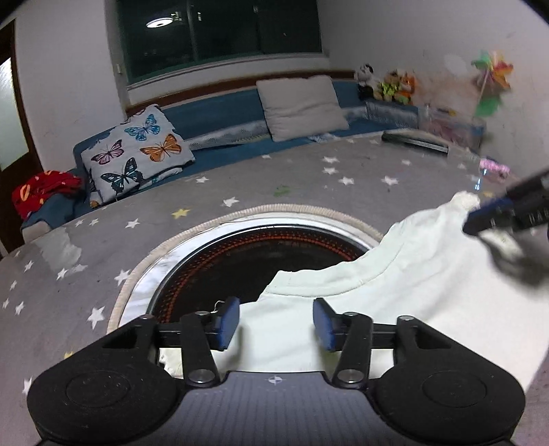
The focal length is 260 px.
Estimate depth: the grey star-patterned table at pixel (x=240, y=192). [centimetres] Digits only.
38.5
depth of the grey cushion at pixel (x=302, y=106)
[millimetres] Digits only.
1615
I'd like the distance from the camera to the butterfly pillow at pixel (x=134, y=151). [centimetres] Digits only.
125.1
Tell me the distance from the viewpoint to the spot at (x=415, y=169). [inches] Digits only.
15.9
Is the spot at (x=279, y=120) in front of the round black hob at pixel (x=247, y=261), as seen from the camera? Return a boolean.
False
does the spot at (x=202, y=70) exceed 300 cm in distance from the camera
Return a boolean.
False
